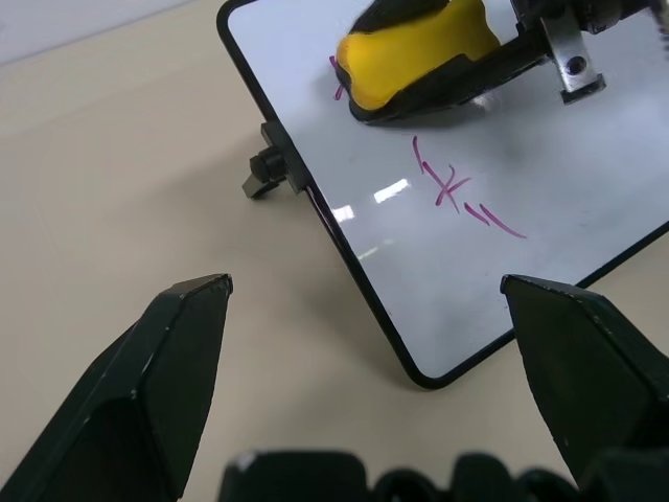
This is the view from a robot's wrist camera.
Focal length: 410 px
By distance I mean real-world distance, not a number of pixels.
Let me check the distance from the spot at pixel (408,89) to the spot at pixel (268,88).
6.1 cm

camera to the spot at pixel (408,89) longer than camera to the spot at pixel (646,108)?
no

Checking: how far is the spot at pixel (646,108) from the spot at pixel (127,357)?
27.0 cm

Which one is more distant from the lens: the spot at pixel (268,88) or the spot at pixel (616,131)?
the spot at pixel (616,131)

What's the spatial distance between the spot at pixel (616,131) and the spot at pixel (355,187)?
14.5 cm

